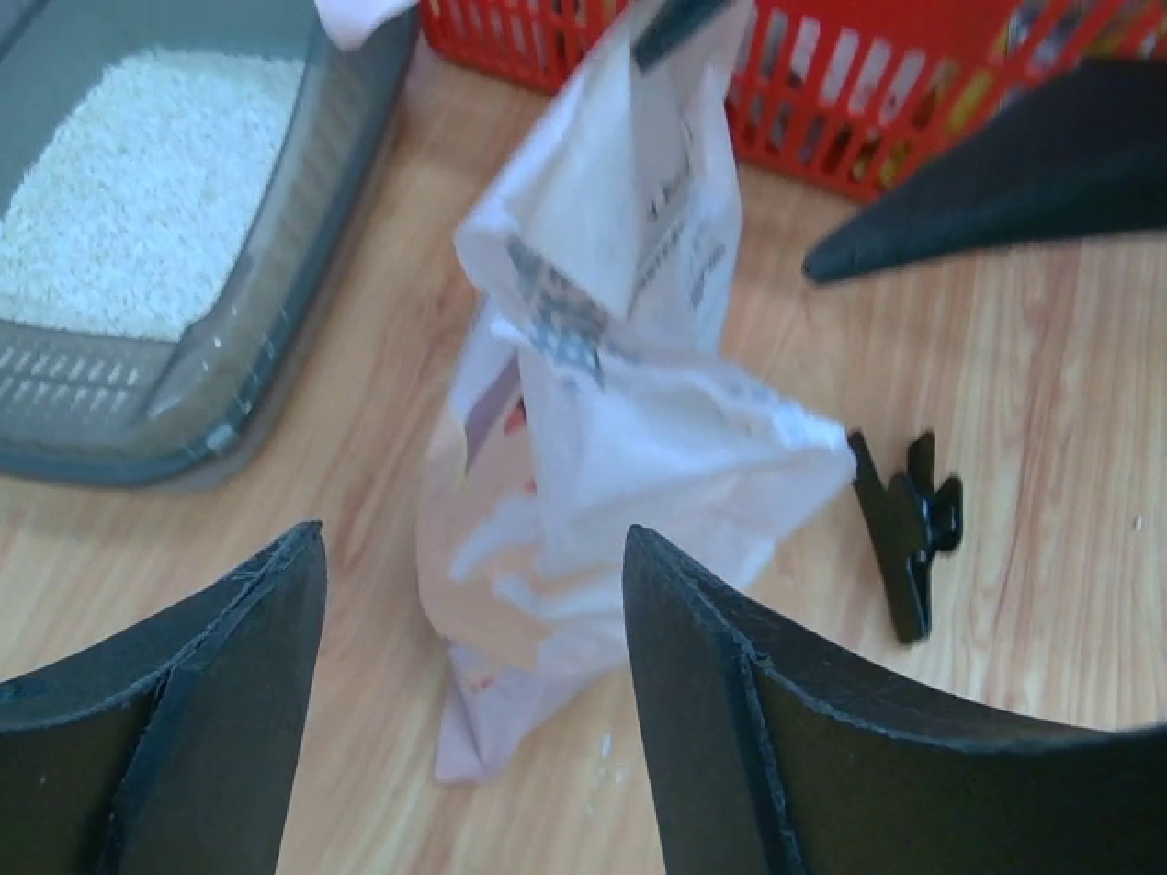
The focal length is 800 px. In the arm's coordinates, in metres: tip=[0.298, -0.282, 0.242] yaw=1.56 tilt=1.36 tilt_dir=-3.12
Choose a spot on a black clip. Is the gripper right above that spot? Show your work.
Black clip: pixel (910, 513)
Going straight down, the gripper lands at: (541, 712)
Offset right in the picture ≈ 0.160 m
Offset up in the picture ≈ 0.078 m
Picture right, in the arm's axes = (cos(yaw), sin(yaw)) = (cos(1.56), sin(1.56)) = (0.011, 1.000)
Picture up, in the arm's axes = (-sin(yaw), cos(yaw)) = (-1.000, 0.011)
Move = offset right * picture right + offset up * picture up = 0.160 * (0.011, 1.000) + 0.078 * (-1.000, 0.011) = (-0.076, 0.161) m
Target = tip + move = (0.298, -0.282) + (-0.076, 0.161) = (0.222, -0.121) m
Length of the move = sqrt((-0.076)^2 + 0.161^2) = 0.178 m
Lined up (within 0.02 m)? 0.178 >= 0.02, so no
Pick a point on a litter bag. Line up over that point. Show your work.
Litter bag: pixel (609, 431)
Going straight down, the gripper lands at: (541, 712)
Offset right in the picture ≈ 0.029 m
Offset up in the picture ≈ 0.041 m
Picture right, in the arm's axes = (cos(yaw), sin(yaw)) = (cos(1.56), sin(1.56)) = (0.011, 1.000)
Picture up, in the arm's axes = (-sin(yaw), cos(yaw)) = (-1.000, 0.011)
Move = offset right * picture right + offset up * picture up = 0.029 * (0.011, 1.000) + 0.041 * (-1.000, 0.011) = (-0.041, 0.029) m
Target = tip + move = (0.298, -0.282) + (-0.041, 0.029) = (0.257, -0.253) m
Length of the move = sqrt((-0.041)^2 + 0.029^2) = 0.050 m
Already lined up (within 0.02 m)? 0.050 >= 0.02, so no
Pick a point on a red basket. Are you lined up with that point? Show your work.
Red basket: pixel (916, 68)
Going straight down, the gripper lands at: (541, 712)
Offset right in the picture ≈ 0.184 m
Offset up in the picture ≈ 0.268 m
Picture right, in the arm's axes = (cos(yaw), sin(yaw)) = (cos(1.56), sin(1.56)) = (0.011, 1.000)
Picture up, in the arm's axes = (-sin(yaw), cos(yaw)) = (-1.000, 0.011)
Move = offset right * picture right + offset up * picture up = 0.184 * (0.011, 1.000) + 0.268 * (-1.000, 0.011) = (-0.266, 0.187) m
Target = tip + move = (0.298, -0.282) + (-0.266, 0.187) = (0.032, -0.095) m
Length of the move = sqrt((-0.266)^2 + 0.187^2) = 0.325 m
Lined up (within 0.02 m)? 0.325 >= 0.02, so no
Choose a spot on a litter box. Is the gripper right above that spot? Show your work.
Litter box: pixel (61, 307)
Going straight down, the gripper lands at: (541, 712)
Offset right in the picture ≈ -0.280 m
Offset up in the picture ≈ 0.233 m
Picture right, in the arm's axes = (cos(yaw), sin(yaw)) = (cos(1.56), sin(1.56)) = (0.011, 1.000)
Picture up, in the arm's axes = (-sin(yaw), cos(yaw)) = (-1.000, 0.011)
Move = offset right * picture right + offset up * picture up = -0.280 * (0.011, 1.000) + 0.233 * (-1.000, 0.011) = (-0.236, -0.277) m
Target = tip + move = (0.298, -0.282) + (-0.236, -0.277) = (0.062, -0.559) m
Length of the move = sqrt((-0.236)^2 + (-0.277)^2) = 0.364 m
Lined up (within 0.02 m)? 0.364 >= 0.02, so no
